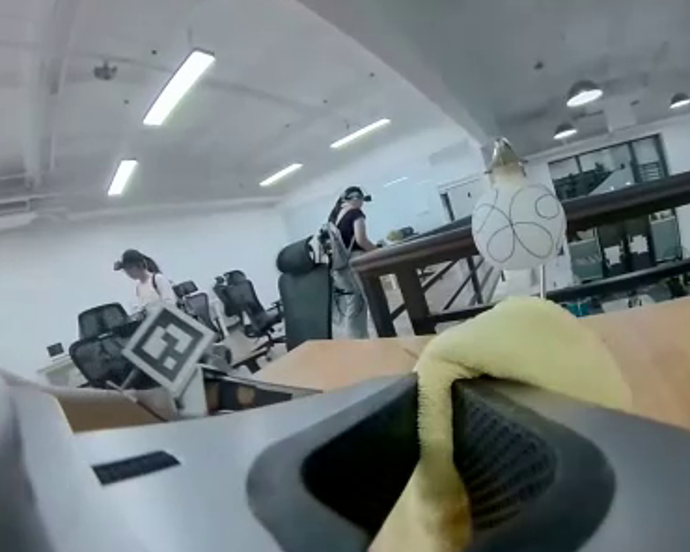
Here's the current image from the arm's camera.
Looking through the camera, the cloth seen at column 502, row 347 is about 8.9 centimetres away.
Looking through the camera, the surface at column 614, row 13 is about 165.6 centimetres away.
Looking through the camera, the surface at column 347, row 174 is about 589.0 centimetres away.
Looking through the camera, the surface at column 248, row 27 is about 245.7 centimetres away.
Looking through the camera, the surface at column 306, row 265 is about 148.2 centimetres away.
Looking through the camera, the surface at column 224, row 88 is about 344.2 centimetres away.
